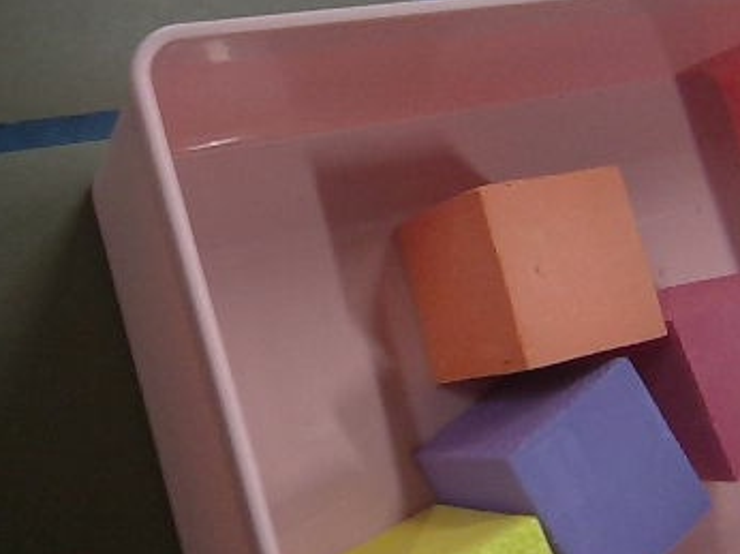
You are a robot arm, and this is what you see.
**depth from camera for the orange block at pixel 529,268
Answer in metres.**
0.336m

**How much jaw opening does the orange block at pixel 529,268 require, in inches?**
3.3in

